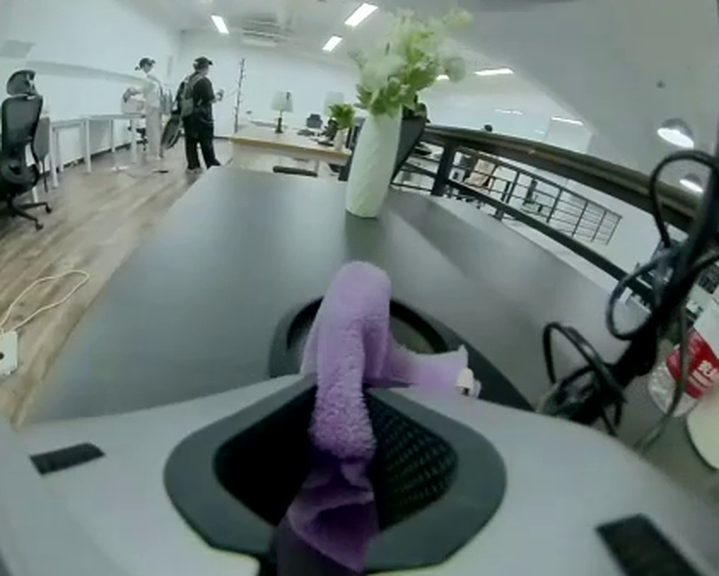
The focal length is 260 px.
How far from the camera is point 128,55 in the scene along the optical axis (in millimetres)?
2427

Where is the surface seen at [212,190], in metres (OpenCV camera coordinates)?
(-0.262, -0.168, 0.393)

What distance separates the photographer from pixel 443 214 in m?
0.608

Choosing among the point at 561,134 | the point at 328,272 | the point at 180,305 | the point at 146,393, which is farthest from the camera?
the point at 561,134

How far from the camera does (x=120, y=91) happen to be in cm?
267.8

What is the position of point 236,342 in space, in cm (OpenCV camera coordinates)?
(-8.7, 4.1, 17.2)

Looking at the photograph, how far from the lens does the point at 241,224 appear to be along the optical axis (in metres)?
0.316

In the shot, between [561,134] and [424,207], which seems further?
[561,134]

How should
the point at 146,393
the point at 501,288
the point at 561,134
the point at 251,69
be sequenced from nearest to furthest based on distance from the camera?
the point at 146,393, the point at 501,288, the point at 561,134, the point at 251,69

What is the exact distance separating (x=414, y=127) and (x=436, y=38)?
71.5 cm

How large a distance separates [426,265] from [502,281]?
0.129m

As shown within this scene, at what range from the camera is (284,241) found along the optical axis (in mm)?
308

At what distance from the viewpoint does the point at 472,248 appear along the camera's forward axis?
17.67 inches

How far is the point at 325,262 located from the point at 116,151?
591.3cm

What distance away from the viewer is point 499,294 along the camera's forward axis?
0.327m

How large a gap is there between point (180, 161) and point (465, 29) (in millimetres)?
4495

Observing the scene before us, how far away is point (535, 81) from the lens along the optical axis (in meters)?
2.284

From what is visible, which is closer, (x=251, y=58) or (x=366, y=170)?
(x=366, y=170)

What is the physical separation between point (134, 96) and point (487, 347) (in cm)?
509.1

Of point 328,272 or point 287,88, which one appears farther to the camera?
point 287,88

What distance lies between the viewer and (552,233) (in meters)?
0.659

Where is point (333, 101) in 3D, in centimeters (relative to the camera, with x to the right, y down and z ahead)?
(-14.8, -116.6, 135.7)

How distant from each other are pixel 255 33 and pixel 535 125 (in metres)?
6.505
